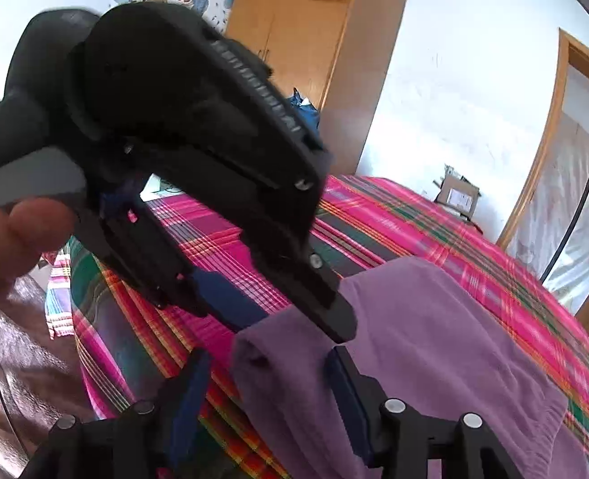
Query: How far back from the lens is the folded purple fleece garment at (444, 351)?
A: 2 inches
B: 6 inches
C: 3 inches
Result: B
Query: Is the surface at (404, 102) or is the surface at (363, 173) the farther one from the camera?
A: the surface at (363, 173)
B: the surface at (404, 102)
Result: A
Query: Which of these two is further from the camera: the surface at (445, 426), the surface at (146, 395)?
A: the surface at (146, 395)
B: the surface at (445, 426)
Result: A
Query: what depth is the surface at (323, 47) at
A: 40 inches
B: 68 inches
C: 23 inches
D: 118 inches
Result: A
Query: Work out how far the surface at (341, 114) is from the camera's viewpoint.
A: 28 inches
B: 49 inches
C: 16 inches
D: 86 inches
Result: B
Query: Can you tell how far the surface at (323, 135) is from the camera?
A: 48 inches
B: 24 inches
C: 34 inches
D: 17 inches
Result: A
